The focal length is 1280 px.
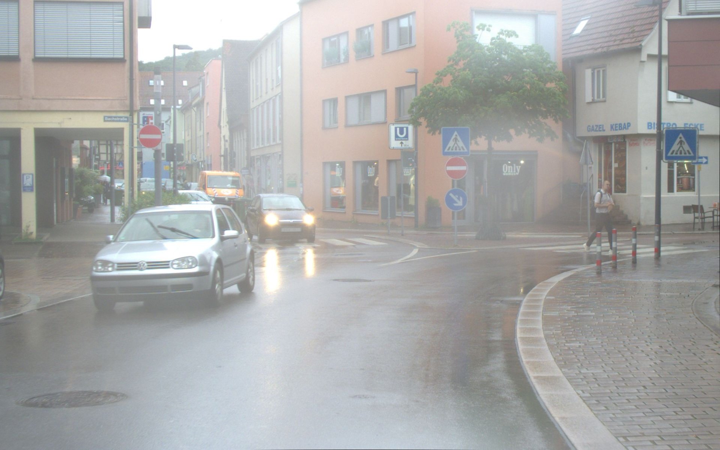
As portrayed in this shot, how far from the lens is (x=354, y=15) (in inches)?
2246

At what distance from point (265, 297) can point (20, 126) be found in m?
16.1

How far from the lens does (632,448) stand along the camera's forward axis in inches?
316

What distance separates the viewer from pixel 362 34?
56.1 metres

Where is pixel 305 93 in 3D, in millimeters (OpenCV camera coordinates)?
(-2701, -6551, 66724)

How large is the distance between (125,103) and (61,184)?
339 inches

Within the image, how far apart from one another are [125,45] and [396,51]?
20036mm

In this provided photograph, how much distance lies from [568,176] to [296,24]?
20.9m

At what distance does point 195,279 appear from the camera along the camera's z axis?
56.7ft

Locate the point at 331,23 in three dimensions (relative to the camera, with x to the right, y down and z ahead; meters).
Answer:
(-1.20, -9.12, 59.72)

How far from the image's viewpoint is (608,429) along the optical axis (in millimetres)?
8688

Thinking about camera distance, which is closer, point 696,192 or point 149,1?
point 149,1

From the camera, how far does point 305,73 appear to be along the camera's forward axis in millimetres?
66653

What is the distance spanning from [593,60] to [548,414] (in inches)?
1710

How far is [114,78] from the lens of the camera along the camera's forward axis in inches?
1360

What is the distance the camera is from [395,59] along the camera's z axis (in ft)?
173

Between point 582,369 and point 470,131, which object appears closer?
point 582,369

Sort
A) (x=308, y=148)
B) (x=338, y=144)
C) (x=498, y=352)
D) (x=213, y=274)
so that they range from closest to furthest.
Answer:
(x=213, y=274) < (x=498, y=352) < (x=338, y=144) < (x=308, y=148)

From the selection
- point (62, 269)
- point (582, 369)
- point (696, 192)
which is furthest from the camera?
point (696, 192)

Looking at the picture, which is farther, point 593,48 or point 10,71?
point 593,48

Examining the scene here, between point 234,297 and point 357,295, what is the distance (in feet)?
7.78

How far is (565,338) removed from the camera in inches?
548

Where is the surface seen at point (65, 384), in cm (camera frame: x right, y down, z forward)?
(-241, 134, 1058)
